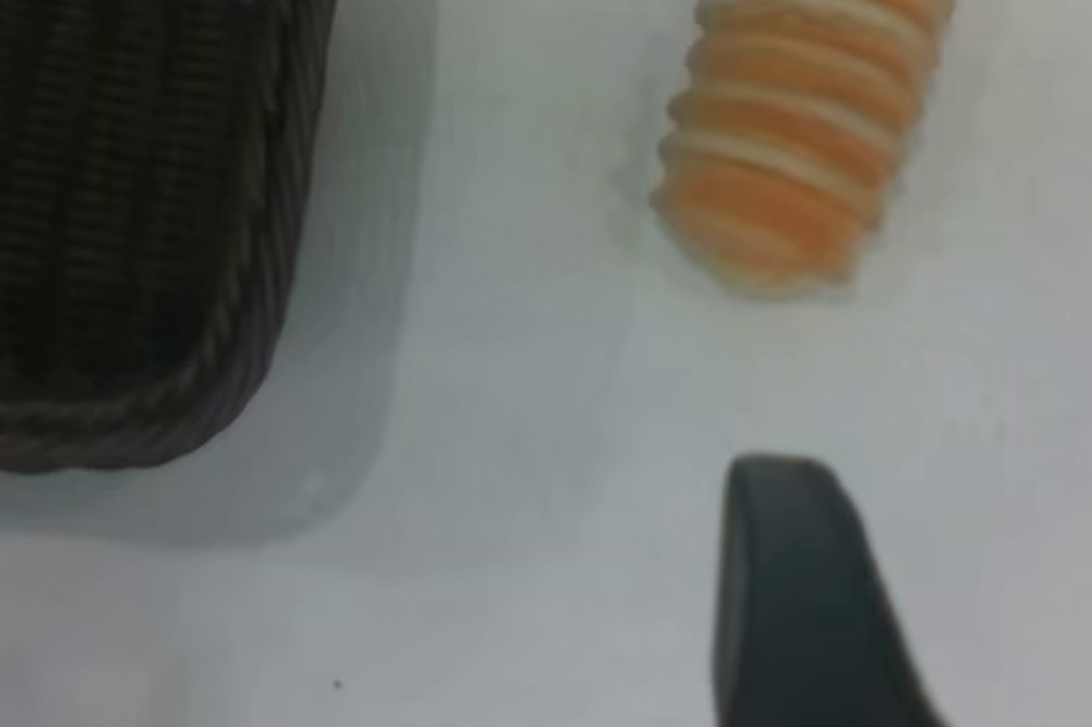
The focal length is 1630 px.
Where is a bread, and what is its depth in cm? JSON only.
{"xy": [816, 73], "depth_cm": 40.9}
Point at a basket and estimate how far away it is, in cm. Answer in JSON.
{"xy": [307, 22], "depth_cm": 38.1}
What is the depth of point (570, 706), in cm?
40.1
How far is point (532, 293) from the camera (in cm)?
44.6
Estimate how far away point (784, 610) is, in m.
0.104
